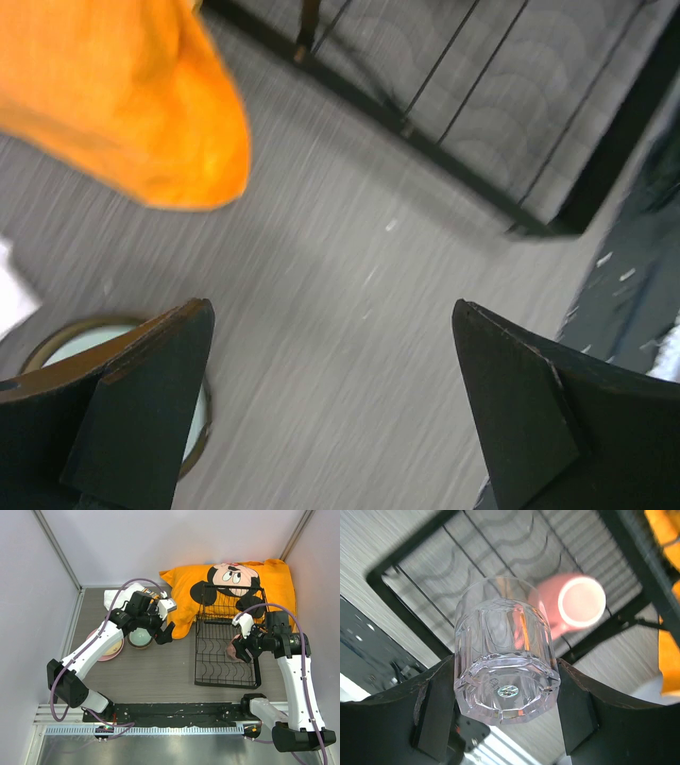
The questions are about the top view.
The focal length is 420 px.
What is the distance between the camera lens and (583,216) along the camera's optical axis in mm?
328

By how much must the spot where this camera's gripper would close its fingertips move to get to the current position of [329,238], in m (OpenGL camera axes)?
(-0.007, 0.034, -0.211)

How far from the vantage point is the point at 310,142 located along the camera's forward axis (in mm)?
357

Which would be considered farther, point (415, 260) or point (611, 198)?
point (611, 198)

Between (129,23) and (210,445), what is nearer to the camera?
(129,23)

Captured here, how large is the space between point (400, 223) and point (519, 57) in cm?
18.1

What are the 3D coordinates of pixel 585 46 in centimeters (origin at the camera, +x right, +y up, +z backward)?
(22.2, 19.1, -37.4)

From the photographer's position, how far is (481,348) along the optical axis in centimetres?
12.3

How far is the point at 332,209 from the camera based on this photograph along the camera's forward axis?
0.360 metres

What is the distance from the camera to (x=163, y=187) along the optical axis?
1.059 ft

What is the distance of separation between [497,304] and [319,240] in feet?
0.570

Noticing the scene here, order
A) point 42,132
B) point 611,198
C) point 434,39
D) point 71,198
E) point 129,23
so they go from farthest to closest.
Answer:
point 611,198
point 434,39
point 71,198
point 42,132
point 129,23

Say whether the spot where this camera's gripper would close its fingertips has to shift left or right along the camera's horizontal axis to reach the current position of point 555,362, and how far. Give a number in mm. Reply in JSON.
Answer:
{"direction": "right", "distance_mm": 49}

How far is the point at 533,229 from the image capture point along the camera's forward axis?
0.325m

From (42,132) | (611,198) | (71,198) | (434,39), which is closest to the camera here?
(42,132)

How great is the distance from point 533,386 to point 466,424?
321 mm

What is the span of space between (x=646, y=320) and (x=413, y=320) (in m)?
0.232

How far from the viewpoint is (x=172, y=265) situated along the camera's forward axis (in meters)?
0.341

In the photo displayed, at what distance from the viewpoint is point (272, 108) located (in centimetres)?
35.3

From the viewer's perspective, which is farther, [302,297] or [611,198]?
[611,198]

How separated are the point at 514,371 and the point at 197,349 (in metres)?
0.094

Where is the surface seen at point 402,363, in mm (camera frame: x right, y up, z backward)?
(55, -94, -369)

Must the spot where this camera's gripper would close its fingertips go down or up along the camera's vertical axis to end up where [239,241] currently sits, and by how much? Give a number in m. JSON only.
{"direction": "up", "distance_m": 0.031}

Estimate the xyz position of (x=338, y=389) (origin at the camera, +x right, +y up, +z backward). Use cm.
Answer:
(-0.2, -11.4, -36.1)

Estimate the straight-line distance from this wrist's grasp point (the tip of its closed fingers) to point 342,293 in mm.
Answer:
213

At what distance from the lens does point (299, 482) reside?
356 millimetres

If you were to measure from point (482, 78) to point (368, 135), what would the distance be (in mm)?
111
